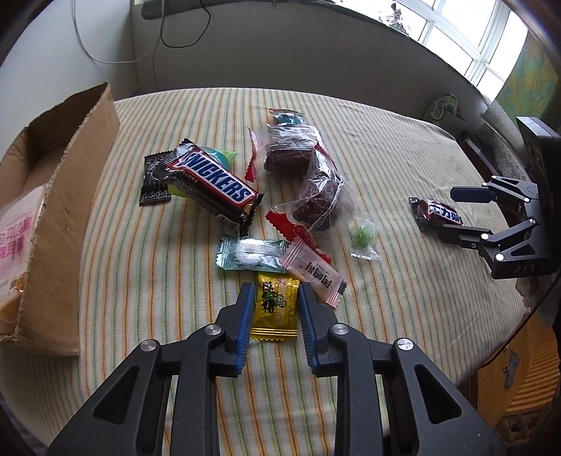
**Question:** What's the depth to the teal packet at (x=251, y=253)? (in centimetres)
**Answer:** I'd estimate 13.2 centimetres.

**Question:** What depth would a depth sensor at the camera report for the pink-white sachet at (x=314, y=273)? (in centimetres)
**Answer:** Looks like 13.0 centimetres.

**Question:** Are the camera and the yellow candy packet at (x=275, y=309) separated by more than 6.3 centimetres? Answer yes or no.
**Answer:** yes

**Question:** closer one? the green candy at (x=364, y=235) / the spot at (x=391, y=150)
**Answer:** The green candy at (x=364, y=235) sits closer.

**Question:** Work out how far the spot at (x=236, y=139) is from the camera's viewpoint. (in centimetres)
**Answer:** I'd estimate 19.7 centimetres.

